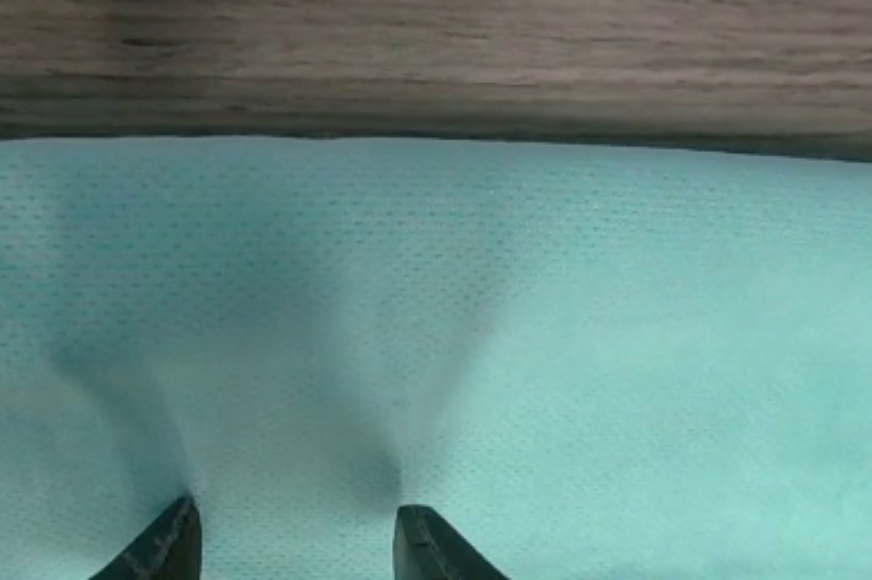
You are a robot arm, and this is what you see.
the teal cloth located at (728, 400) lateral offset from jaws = right: 2.9 in
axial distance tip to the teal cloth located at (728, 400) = 0.7 in
